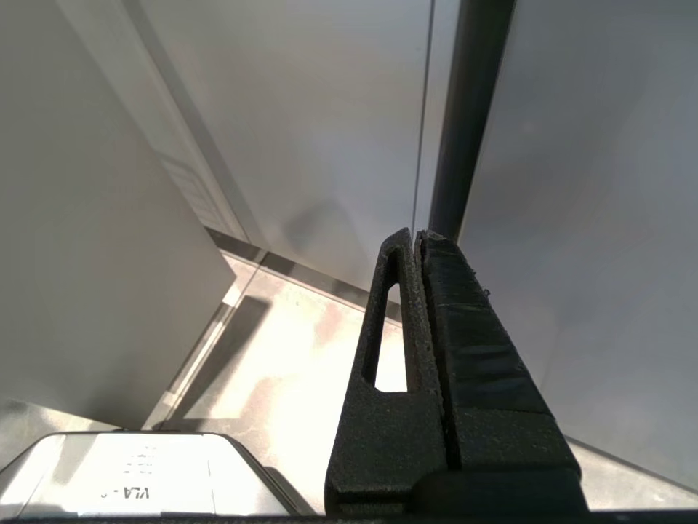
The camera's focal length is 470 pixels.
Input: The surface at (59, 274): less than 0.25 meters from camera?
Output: nope
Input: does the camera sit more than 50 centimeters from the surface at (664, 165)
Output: nope
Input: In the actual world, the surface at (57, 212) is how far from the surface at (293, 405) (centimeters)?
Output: 48.8 centimeters
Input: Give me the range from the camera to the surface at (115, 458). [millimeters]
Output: 604 millimeters
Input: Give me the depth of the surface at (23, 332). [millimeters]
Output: 534 millimeters
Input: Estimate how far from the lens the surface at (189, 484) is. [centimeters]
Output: 58.1 centimeters
